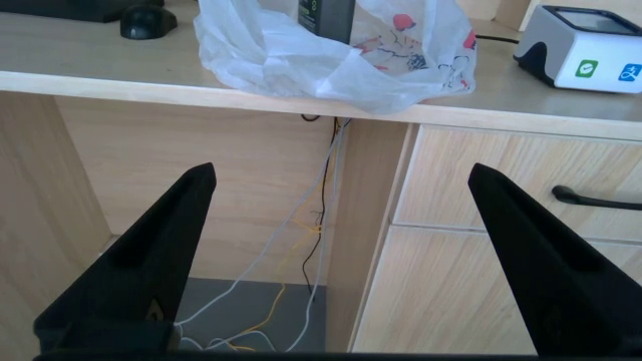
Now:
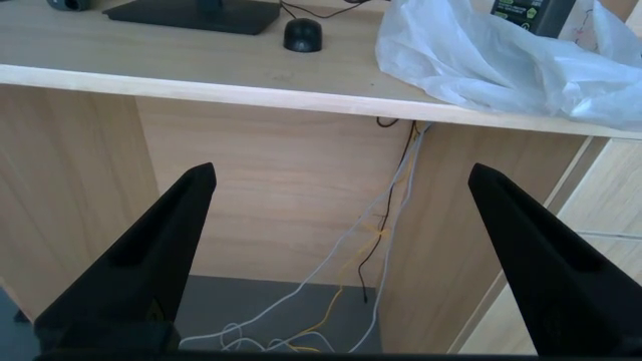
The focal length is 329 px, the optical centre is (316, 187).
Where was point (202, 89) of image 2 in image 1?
out of view
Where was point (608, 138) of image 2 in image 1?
[419, 125]
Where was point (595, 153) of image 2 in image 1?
[413, 141]
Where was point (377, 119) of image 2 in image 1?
[302, 115]
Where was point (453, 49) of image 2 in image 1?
[233, 30]
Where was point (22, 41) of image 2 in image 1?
out of view
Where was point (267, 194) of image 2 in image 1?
hidden
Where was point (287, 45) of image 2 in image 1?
[122, 32]
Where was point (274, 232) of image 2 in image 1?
[214, 229]
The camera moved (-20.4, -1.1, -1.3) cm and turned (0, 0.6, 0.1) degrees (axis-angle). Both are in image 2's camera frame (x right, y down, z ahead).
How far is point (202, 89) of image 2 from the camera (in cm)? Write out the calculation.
In image 1: out of view, so can't triangulate
Depth by eye ~ 31.1 cm
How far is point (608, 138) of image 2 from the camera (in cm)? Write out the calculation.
In image 1: (419, 125)
Lens distortion: too large to triangulate
Depth by eye ~ 33.2 cm
